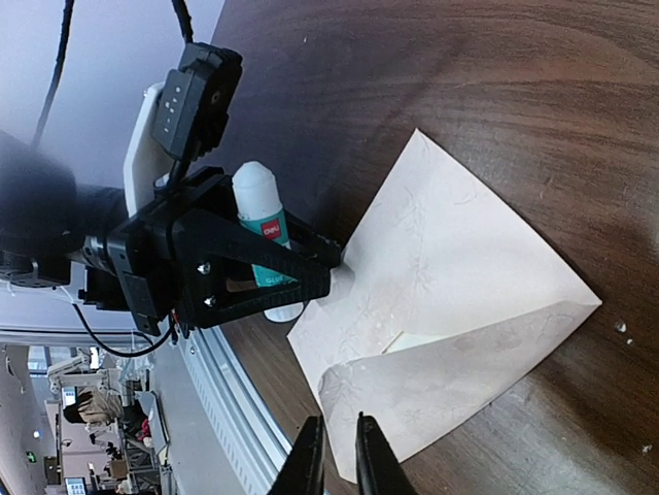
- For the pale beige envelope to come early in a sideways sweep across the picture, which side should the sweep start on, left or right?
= right
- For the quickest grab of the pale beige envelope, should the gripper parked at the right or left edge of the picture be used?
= right
